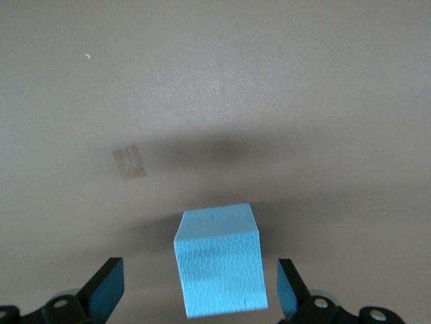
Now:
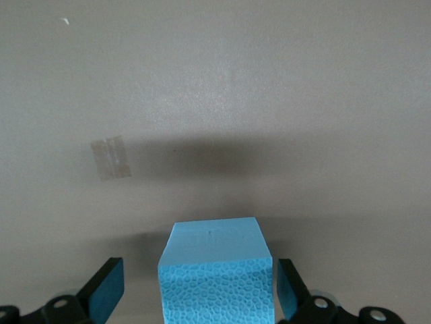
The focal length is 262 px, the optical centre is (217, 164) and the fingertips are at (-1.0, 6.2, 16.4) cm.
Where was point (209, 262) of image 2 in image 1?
[211, 237]
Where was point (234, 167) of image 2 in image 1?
[231, 160]
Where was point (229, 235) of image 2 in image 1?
[228, 217]
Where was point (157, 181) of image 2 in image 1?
[168, 178]
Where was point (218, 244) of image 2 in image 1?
[219, 224]
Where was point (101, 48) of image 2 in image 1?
[116, 74]
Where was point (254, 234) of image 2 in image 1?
[247, 215]
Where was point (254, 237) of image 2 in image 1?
[246, 217]
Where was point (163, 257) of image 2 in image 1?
[176, 236]
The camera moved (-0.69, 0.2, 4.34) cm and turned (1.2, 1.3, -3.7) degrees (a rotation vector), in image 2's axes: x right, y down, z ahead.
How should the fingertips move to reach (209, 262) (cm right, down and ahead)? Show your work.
Same point in image 1: (211, 237)
Lens distortion: small
Corrected for the turn = (211, 237) rotated by (-1.2, -1.3, 3.7) degrees = (200, 242)
Disparity in y = 242 - 262 = -20 px
Pixels from centre = 242 - 164 = 78 px
Depth = (focal length · move down - pixels from centre · move ahead) / disparity = (262 · 0.2 - 78 · 4.34) / (-20) = (52.4 - 338.52) / (-20) = -286.12 / (-20) = 14.3 cm
Right of the camera = (x - centre x) · depth / focal length = (209 - 217) · 14.3 / 262 = -0.4 cm
Down from the camera = (y - centre y) · depth / focal length = (262 - 164) · 14.3 / 262 = 5.3 cm
From the fingertips = (right, down, depth) - fingertips = (-0.4, 5.3, 14.3) - (-1.0, 6.2, 16.4) = (0.6, -0.9, -2.1) cm
Between the fingers? maybe
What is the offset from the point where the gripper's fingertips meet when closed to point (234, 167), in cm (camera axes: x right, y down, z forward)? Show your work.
Same point in image 1: (231, 160)
Lens distortion: small
Corrected for the turn = (231, 160) rotated by (-1.2, -1.3, 3.7) degrees = (225, 166)
Disparity in x = 225 - 234 = -9 px, too small to triangulate
Estimated depth ≈ 18.6 cm
Right of the camera = (x - centre x) · depth / focal length = (234 - 217) · 18.6 / 262 = 1.2 cm
Down from the camera = (y - centre y) · depth / focal length = (167 - 164) · 18.6 / 262 = 0.2 cm
From the fingertips = (right, down, depth) - fingertips = (1.2, 0.2, 18.6) - (-1.0, 6.2, 16.4) = (2.2, -6.0, 2.2) cm
Between the fingers? no
